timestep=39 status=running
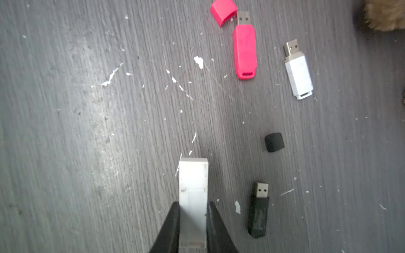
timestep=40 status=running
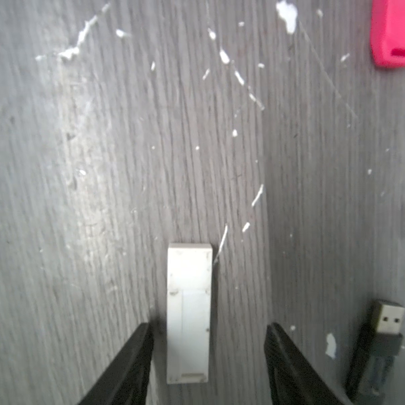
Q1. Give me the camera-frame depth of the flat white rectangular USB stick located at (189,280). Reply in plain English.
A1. It's roughly 8.9 cm from the lens.

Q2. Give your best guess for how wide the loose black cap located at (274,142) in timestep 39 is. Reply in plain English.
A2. I'd say 1.7 cm.

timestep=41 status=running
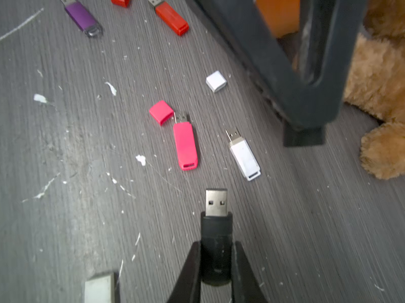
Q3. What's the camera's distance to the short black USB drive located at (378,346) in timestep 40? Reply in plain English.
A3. The camera is 10.2 cm from the short black USB drive located at (378,346) in timestep 40.

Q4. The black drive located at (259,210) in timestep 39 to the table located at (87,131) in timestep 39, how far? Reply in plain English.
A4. approx 16.6 cm

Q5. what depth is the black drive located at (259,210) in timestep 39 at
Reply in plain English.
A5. Estimated at 13.4 cm.

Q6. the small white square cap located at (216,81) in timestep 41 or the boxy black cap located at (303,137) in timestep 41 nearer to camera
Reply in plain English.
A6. Going with the boxy black cap.

